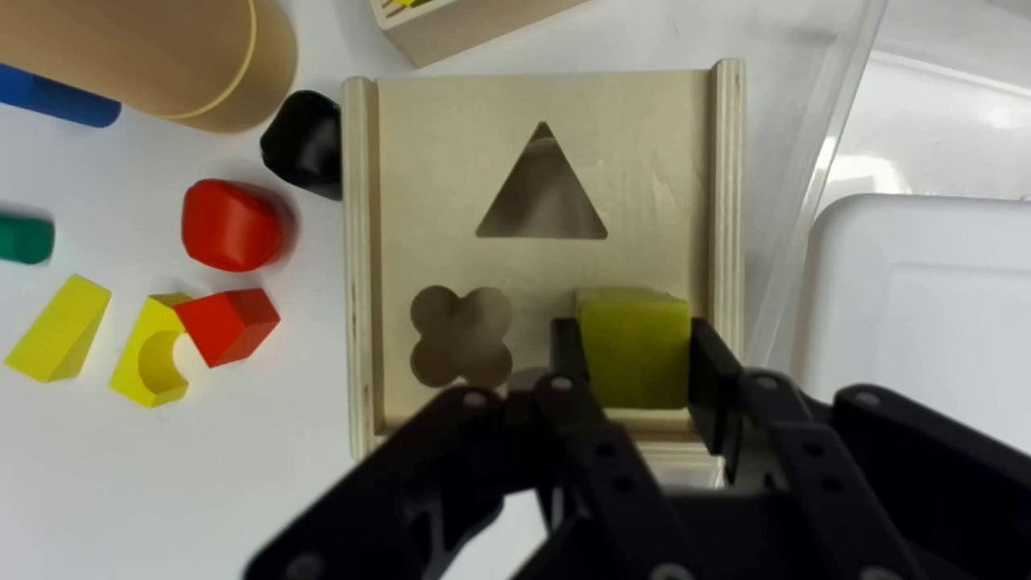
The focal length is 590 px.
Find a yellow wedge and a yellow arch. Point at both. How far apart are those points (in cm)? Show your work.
Yellow wedge: pixel (58, 330), depth: about 36.7 cm
Yellow arch: pixel (140, 346), depth: about 34.5 cm
Gap across the image: about 6.5 cm
Depth gap = 36.7 - 34.5 = 2.2 cm
Straight-line distance = sqrt(gap across the image^2 + depth gap^2) = sqrt(6.5^2 + 2.2^2) = 6.9 cm
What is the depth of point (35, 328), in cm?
36.6
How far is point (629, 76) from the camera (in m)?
0.211
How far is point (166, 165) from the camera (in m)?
0.369
